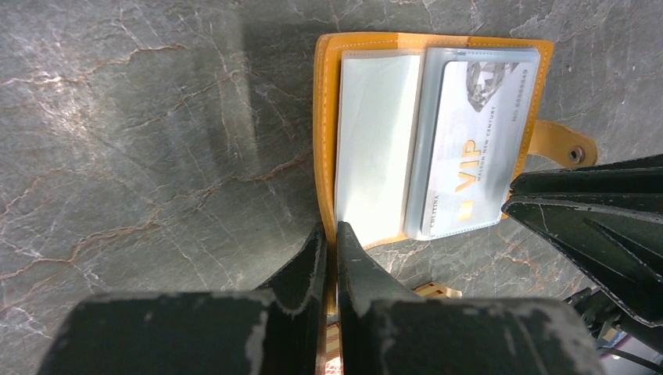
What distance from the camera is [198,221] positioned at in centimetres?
13.4

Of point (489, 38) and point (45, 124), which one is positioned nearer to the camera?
point (45, 124)

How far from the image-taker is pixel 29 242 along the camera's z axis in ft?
0.363

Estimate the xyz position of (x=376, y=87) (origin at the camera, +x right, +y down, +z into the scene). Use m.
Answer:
(0.016, -0.041, 0.136)

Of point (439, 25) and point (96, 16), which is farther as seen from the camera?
point (439, 25)

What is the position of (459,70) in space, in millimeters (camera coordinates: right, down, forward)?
(53, -51, 147)

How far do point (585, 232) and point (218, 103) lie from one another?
0.169 meters

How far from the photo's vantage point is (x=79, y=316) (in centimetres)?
3.3

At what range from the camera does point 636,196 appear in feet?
0.452

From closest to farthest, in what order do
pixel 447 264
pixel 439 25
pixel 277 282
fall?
pixel 277 282
pixel 439 25
pixel 447 264

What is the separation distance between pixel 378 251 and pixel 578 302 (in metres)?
0.292

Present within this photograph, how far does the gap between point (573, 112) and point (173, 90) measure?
0.235 metres

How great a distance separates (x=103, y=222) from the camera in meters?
0.118

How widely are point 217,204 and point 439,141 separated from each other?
102mm

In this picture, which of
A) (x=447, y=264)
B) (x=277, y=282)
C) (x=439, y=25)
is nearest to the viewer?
(x=277, y=282)

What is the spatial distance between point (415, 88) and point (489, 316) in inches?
5.05

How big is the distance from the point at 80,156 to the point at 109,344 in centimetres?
10.2

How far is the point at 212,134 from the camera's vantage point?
12.4 centimetres

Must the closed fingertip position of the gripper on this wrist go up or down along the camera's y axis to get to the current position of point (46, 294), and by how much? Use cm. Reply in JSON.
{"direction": "down", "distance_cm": 1.9}

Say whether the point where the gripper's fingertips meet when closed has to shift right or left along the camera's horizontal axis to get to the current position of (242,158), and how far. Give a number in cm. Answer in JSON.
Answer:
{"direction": "left", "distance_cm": 3.5}

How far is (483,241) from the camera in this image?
22.8 centimetres

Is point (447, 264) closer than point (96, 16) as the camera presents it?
No

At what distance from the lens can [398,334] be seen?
0.103 ft

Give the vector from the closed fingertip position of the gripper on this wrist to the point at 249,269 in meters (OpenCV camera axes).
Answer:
(-0.037, 0.018, 0.004)

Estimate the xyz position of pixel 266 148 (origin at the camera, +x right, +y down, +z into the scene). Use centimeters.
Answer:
(-2.8, -1.6, 13.5)

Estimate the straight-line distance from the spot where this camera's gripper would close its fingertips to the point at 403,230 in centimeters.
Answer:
4.6

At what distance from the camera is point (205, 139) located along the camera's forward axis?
123mm
